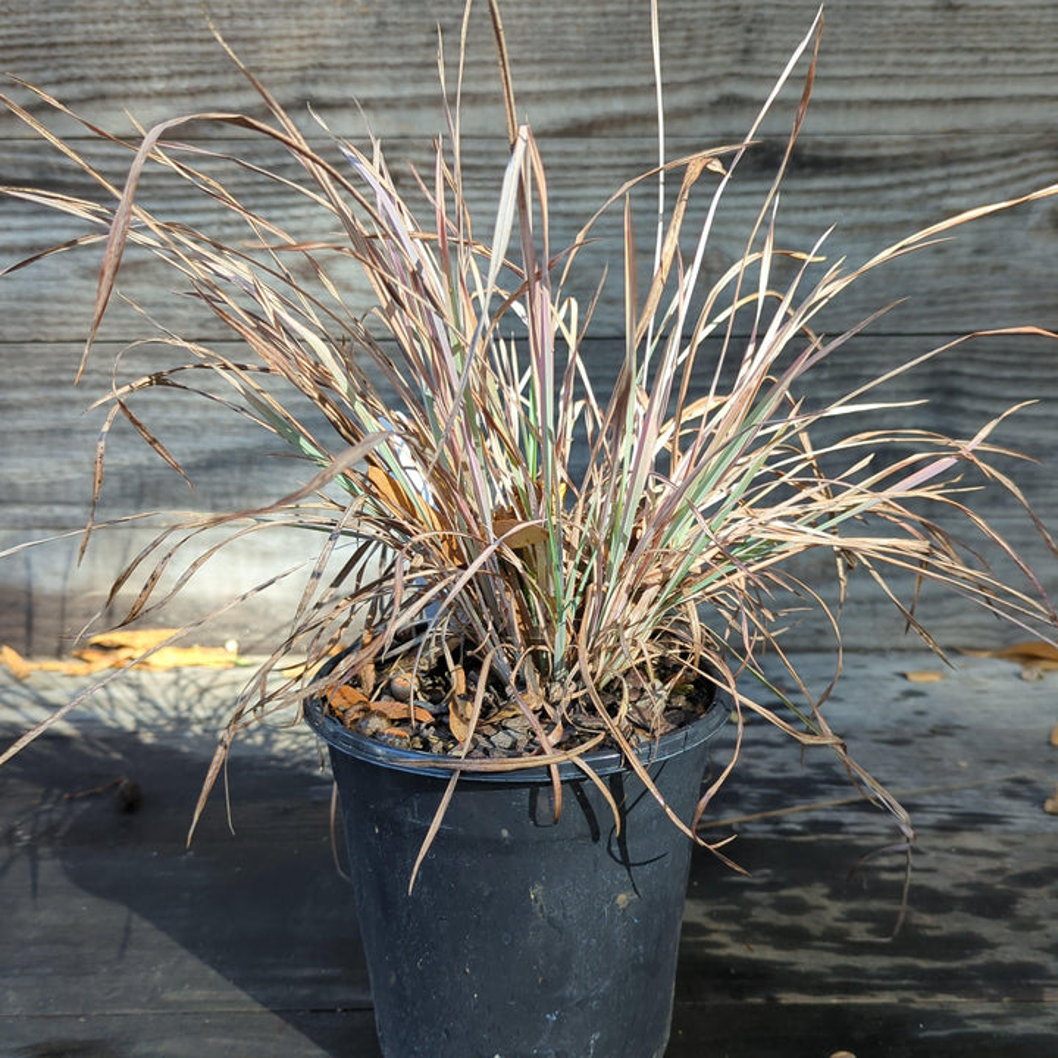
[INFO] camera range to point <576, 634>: 70.1 centimetres
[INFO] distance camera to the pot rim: 64.5 centimetres
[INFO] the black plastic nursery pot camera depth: 66.8 centimetres
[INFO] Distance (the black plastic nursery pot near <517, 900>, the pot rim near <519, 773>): 5.7 centimetres
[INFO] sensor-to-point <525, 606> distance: 70.6 centimetres
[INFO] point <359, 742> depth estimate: 66.3 centimetres
